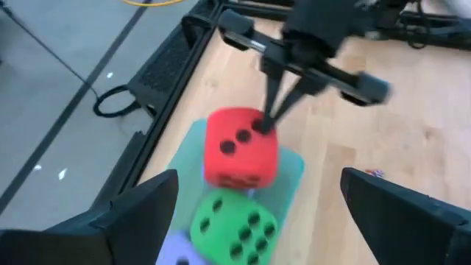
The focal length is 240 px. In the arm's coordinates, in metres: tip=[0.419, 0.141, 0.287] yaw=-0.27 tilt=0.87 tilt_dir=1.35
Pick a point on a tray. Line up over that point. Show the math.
Tray: pixel (295, 165)
Where the gripper would land: (256, 234)
Offset right in the image ≈ 0.065 m
Offset up in the image ≈ 0.106 m
Image right, in the arm's axes = (cos(yaw), sin(yaw)) = (cos(-0.27), sin(-0.27)) = (0.964, -0.267)
Image up, in the arm's axes = (-sin(yaw), cos(yaw)) = (0.267, 0.964)
Move = offset right × image right + offset up × image up = 0.065 × (0.964, -0.267) + 0.106 × (0.267, 0.964) = (0.091, 0.085) m
New position = tip + move = (0.419, 0.141) + (0.091, 0.085) = (0.510, 0.226) m
Distance to move = √(0.091² + 0.085²) = 0.125 m
Lined up already (within 0.02 m)? 0.125 ≥ 0.02, so no
